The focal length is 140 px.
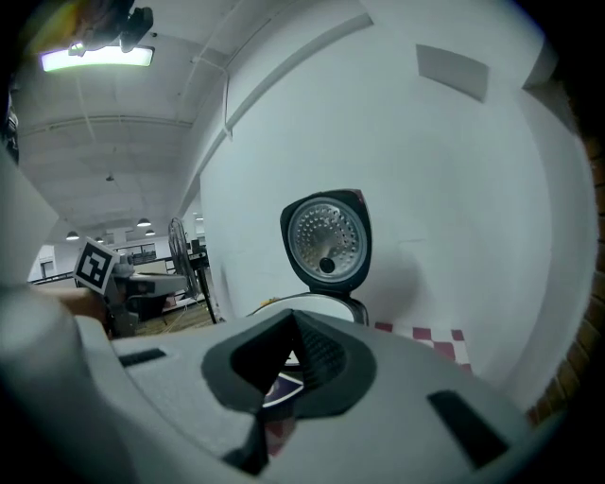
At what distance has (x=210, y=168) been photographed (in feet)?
4.493

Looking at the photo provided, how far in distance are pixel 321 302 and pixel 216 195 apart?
1.386m

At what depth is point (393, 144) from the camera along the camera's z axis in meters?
0.359

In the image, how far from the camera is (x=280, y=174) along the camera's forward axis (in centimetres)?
69.3

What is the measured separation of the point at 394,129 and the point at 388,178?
0.581 feet

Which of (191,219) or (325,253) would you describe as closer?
(325,253)

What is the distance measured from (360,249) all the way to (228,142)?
137.5 cm

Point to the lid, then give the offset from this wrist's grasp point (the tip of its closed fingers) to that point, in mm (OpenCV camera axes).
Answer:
(325, 238), offset (87, -58, 268)

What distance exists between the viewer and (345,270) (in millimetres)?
353

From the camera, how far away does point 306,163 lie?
0.585 meters

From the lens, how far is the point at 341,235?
0.343 meters

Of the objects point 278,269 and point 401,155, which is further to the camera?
point 278,269

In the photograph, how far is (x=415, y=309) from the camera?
0.369 metres

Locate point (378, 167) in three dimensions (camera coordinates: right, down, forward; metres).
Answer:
(0.278, -0.244, 0.408)

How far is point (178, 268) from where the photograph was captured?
1.152 m

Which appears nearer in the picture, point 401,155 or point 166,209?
point 401,155

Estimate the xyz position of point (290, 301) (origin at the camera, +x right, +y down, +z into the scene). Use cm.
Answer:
(-1.4, 17.9, 40.0)

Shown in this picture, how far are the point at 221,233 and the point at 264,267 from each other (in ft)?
2.268
